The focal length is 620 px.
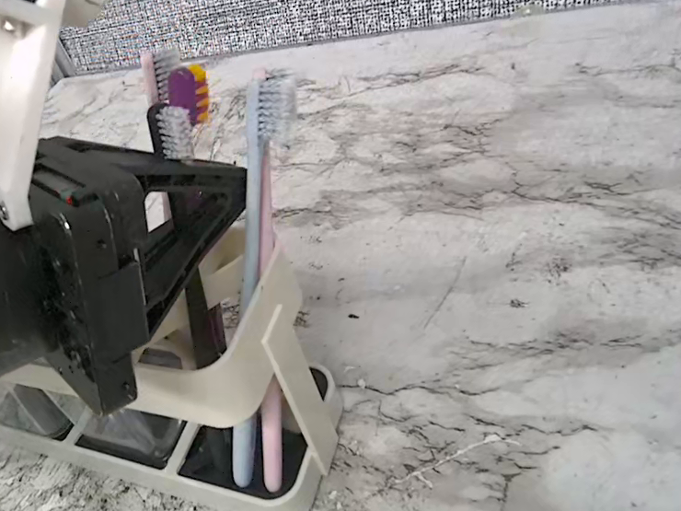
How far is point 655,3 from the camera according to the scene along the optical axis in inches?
22.06

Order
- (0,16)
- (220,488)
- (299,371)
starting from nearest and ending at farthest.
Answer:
(0,16) < (299,371) < (220,488)

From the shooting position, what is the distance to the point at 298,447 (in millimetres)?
293

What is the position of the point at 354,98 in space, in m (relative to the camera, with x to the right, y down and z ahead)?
(0.005, -0.133, 0.598)

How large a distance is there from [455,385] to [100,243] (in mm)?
238

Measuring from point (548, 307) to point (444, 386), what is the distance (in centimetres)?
7.0

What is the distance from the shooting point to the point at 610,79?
1.683 ft

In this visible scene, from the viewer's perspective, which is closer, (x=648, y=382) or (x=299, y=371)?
(x=299, y=371)

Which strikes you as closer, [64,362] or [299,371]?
[64,362]

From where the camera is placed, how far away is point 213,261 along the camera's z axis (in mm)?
247

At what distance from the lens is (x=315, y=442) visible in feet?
0.944

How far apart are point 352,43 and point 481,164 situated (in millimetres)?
253

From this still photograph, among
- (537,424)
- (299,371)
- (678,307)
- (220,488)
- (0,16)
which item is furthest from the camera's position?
(678,307)

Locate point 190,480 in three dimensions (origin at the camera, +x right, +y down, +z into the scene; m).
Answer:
(-0.076, 0.107, 0.303)

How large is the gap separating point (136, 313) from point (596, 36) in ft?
1.575

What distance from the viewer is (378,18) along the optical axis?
63.9 cm

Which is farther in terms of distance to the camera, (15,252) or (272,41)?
(272,41)

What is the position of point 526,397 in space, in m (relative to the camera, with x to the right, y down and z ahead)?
(0.085, 0.066, 0.341)

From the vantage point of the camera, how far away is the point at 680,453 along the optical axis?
0.308m

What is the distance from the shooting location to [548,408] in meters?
0.334

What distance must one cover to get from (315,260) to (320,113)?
0.191 m

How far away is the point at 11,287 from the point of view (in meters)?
0.164

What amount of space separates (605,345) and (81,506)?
11.65 inches
